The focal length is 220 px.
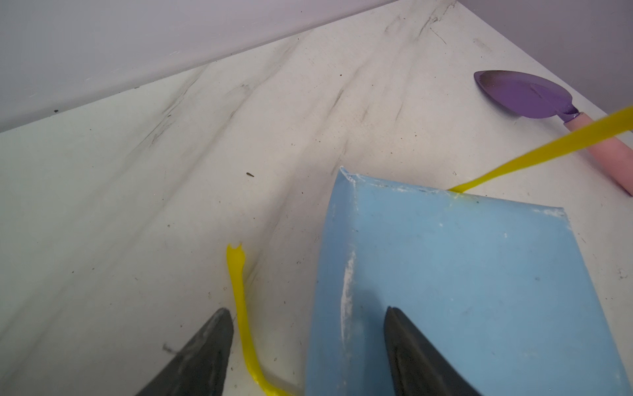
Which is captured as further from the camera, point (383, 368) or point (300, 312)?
point (300, 312)

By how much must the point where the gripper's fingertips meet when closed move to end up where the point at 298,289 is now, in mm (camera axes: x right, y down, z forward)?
(-10, 18, 76)

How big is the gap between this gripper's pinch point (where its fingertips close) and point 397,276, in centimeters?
4.5

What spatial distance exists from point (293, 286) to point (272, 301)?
1.8 cm

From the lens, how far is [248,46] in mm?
288

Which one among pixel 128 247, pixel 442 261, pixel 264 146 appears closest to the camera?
pixel 442 261

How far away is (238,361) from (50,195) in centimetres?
19.7

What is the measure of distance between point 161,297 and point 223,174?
10.1 cm

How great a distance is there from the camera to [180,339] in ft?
0.498

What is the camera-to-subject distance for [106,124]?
0.700 feet

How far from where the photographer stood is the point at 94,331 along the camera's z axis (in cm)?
14.9

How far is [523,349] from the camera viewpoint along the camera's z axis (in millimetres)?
102

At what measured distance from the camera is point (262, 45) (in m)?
0.286

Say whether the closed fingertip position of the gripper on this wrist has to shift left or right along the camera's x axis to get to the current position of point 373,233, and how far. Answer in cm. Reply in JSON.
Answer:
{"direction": "right", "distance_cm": 3.1}

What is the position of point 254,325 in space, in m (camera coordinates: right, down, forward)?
(-0.041, 0.088, 0.159)

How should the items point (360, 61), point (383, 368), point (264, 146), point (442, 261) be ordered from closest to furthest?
point (383, 368), point (442, 261), point (264, 146), point (360, 61)

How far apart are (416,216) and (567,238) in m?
0.093

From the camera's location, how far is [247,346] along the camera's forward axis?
154 millimetres

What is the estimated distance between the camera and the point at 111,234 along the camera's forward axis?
174 mm

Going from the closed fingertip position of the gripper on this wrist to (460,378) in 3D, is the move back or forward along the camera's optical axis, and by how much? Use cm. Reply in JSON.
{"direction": "back", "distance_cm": 3.3}

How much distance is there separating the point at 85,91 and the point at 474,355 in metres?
0.384

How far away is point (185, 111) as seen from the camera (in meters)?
0.228

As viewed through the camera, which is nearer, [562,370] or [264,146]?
[562,370]

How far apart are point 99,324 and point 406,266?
0.661 ft

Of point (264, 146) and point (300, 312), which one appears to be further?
point (264, 146)

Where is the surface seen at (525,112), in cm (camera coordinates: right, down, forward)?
(24.4, -8.8, 25.3)

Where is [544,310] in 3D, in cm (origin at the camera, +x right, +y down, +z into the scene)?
(11.6, 5.4, 11.1)
